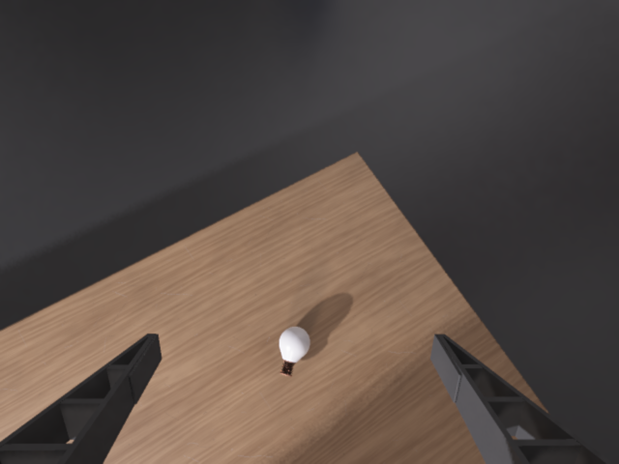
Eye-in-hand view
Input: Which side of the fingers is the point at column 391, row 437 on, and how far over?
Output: 9.2cm to the right
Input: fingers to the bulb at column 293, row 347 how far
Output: 22.6cm
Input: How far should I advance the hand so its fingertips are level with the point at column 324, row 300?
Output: 23.5cm
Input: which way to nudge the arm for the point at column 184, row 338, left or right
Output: left
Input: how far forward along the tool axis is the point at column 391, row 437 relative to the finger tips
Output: 14.9cm
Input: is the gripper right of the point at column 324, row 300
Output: no
